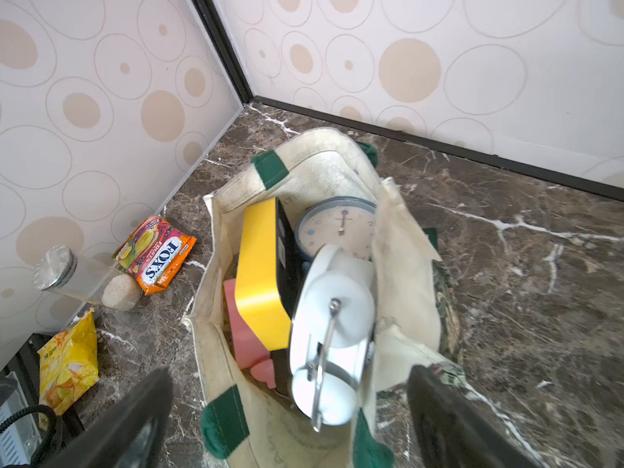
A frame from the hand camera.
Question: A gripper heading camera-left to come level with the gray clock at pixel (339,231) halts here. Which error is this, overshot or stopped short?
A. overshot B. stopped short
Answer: A. overshot

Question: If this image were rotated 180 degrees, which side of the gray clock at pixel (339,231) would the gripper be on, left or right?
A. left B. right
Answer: B. right

